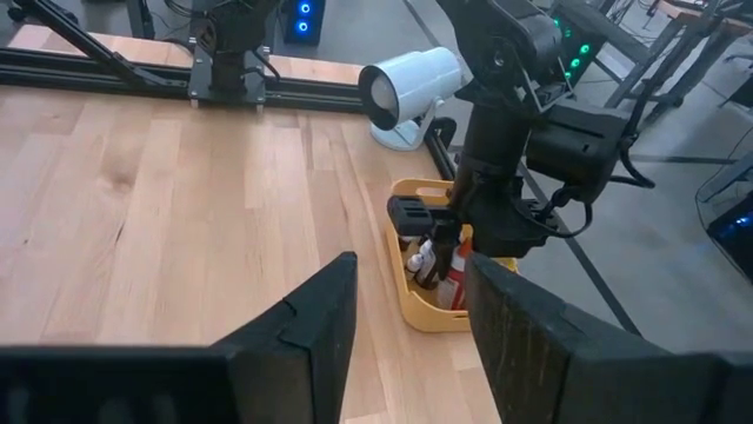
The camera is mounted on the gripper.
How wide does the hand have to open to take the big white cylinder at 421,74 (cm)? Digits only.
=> 9.5
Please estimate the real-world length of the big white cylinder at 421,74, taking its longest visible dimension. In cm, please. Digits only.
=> 17.5
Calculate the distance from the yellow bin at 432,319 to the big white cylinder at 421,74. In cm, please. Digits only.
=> 38.9
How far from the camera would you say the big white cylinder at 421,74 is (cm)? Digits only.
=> 61.8
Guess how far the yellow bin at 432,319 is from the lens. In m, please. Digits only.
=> 0.432
